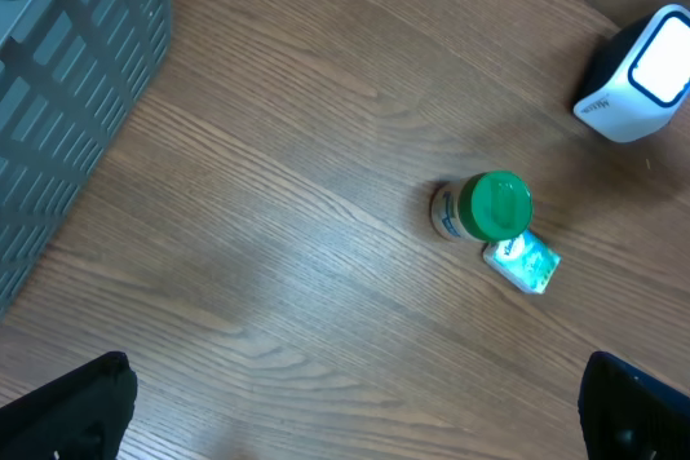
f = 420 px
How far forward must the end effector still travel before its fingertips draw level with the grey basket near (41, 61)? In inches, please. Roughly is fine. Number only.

5

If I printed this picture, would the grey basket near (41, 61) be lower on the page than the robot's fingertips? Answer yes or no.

No

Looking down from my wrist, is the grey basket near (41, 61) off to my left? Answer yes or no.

Yes

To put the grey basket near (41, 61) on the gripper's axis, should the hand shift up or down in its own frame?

up

